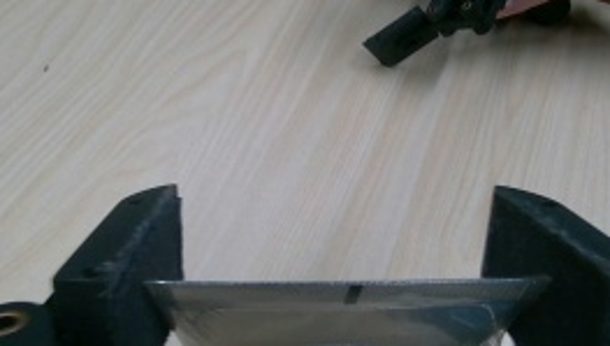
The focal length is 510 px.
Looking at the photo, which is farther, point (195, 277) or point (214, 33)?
point (214, 33)

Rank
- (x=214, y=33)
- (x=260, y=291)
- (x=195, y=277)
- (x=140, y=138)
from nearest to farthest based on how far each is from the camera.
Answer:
1. (x=260, y=291)
2. (x=195, y=277)
3. (x=140, y=138)
4. (x=214, y=33)

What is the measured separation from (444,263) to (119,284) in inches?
7.86

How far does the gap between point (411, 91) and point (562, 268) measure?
0.249 metres

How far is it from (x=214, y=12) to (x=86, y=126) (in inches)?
5.01

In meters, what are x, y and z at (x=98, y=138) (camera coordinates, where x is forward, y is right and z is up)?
(0.279, -0.116, 0.019)

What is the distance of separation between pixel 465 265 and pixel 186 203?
14.1 centimetres

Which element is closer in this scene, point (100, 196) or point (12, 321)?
point (12, 321)

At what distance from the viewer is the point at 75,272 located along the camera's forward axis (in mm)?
67

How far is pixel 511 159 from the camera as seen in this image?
28.7cm

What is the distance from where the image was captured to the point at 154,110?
0.965 feet

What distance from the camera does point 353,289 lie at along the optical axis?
0.066 metres

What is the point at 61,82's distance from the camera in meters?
0.304

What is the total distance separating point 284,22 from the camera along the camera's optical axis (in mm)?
353

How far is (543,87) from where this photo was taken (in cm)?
32.6

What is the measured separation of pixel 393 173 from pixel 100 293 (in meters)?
0.223

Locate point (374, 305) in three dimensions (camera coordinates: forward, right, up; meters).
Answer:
(0.068, 0.009, -0.018)

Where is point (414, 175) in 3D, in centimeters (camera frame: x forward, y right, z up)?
(27.6, 5.9, -0.1)

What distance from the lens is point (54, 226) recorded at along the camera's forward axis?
243 millimetres

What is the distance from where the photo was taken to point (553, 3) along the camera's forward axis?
13.92 inches

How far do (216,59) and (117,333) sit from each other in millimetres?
275

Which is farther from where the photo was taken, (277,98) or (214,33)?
(214,33)

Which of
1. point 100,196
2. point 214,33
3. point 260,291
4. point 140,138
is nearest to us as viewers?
point 260,291
